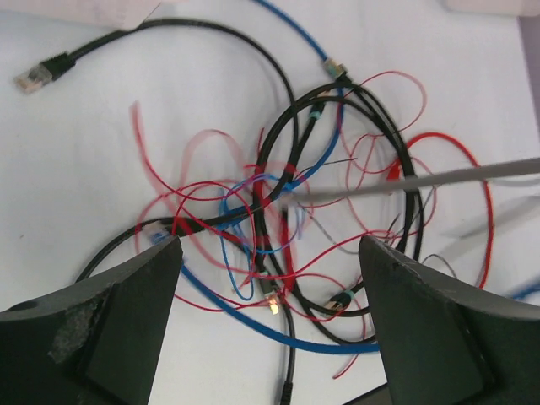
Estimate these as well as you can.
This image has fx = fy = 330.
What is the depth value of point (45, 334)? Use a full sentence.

The camera is separated from point (45, 334) by 2.4 inches.

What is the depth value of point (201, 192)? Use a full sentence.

The camera is separated from point (201, 192) by 11.6 inches.

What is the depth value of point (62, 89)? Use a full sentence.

The camera is separated from point (62, 89) by 10.0 inches.

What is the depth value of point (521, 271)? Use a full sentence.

The camera is separated from point (521, 271) by 20.6 inches.

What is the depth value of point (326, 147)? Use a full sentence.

The camera is separated from point (326, 147) by 14.4 inches.

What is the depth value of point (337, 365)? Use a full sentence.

The camera is separated from point (337, 365) by 13.5 inches.

